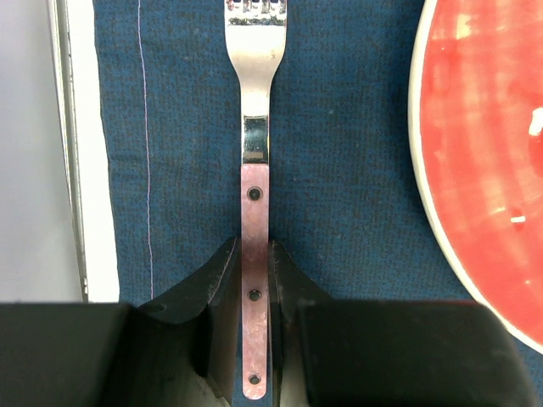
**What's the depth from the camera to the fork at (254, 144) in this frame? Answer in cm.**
~13.5 centimetres

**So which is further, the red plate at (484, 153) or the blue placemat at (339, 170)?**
The blue placemat

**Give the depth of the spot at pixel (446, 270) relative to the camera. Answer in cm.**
~14.2 centimetres

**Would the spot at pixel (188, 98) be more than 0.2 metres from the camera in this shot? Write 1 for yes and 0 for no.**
0

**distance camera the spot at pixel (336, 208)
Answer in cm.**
~14.2 centimetres

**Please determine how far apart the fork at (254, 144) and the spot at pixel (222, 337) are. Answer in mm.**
~76 millimetres

